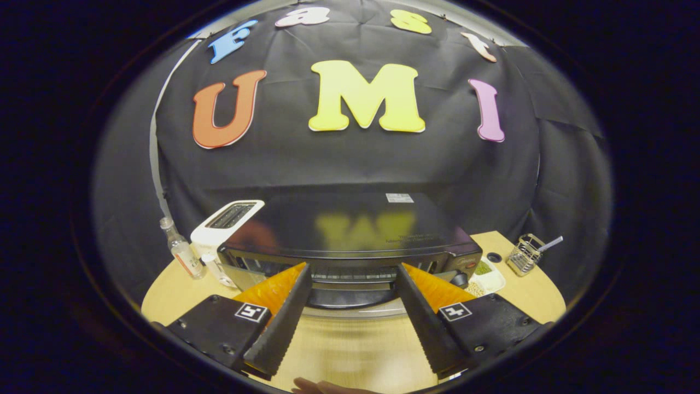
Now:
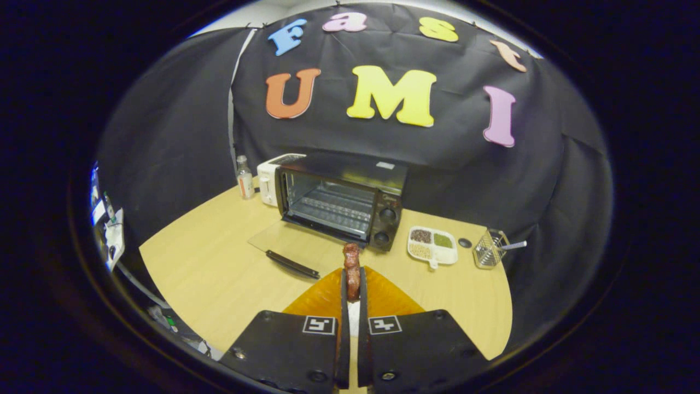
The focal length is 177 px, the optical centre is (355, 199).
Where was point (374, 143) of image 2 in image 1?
[355, 164]
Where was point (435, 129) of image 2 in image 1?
[426, 135]
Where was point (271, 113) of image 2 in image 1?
[200, 142]
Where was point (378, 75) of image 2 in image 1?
[347, 71]
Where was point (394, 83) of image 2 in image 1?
[369, 80]
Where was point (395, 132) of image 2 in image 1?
[379, 145]
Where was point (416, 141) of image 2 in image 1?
[409, 153]
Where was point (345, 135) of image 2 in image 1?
[311, 161]
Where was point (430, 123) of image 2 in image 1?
[421, 128]
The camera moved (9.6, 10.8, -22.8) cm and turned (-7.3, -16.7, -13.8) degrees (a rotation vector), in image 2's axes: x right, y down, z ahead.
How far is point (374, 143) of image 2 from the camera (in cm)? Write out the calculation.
Same point in image 1: (355, 164)
Lens distortion: too large to triangulate
Estimated depth: about 68.6 cm
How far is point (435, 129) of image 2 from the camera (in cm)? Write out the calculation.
Same point in image 1: (426, 135)
Lens distortion: too large to triangulate
Estimated depth: about 59.2 cm
